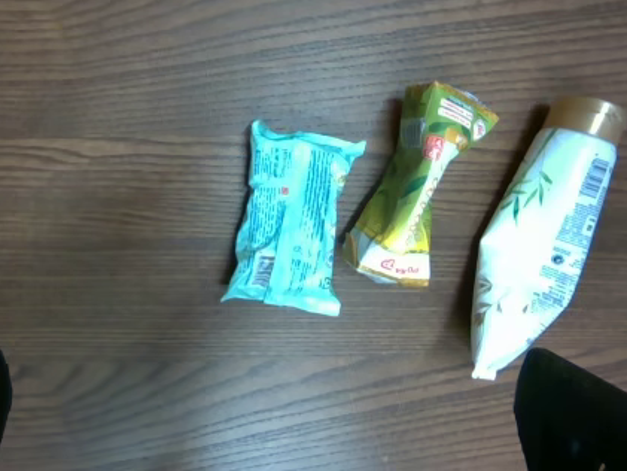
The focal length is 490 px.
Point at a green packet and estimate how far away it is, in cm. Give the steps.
Position in the image: (447, 119)
Endpoints: (380, 282), (457, 90)
Size in pixels = sqrt((457 - 380)**2 + (282 - 90)**2) = 207 px
Actual size ~ 13.1 cm
Distance from the camera = focal length * actual size / size in pixels = 490 * 13.1 / 207 = 31.0 cm
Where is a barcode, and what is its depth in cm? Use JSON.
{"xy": [599, 166], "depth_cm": 32.2}
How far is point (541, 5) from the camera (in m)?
0.36
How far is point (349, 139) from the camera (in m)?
0.36
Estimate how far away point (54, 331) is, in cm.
34.9
